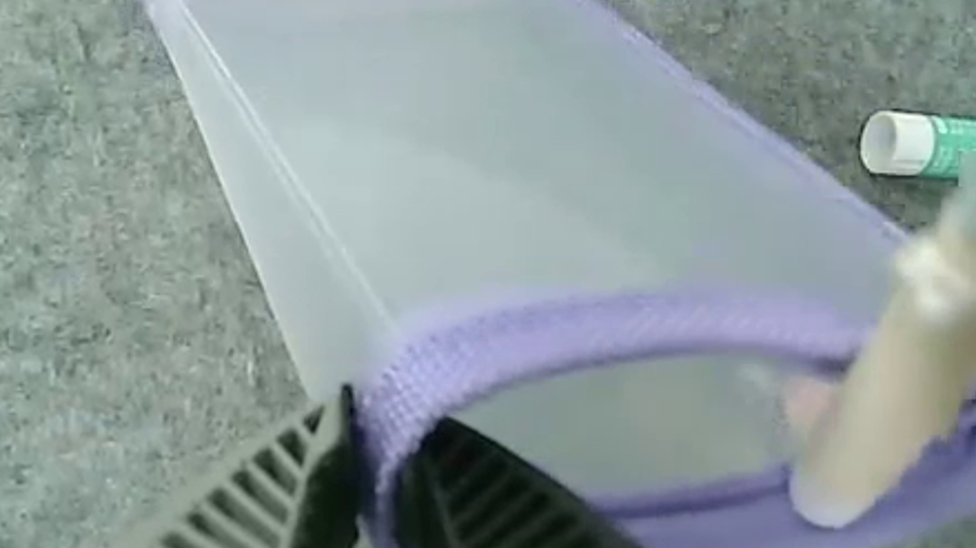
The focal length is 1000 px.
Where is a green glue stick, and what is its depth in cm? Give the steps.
Location: (903, 145)
Opposite edges: (926, 175), (931, 115)
Span in the image = sqrt((931 - 926)^2 + (175 - 115)^2) = 60 px
Physical span: about 1.9 cm
Depth = focal length * physical span / span in the image = 1000 * 1.9 / 60 = 31.7 cm
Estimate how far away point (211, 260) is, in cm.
28.2
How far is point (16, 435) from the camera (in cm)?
26.4
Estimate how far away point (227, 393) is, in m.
0.277
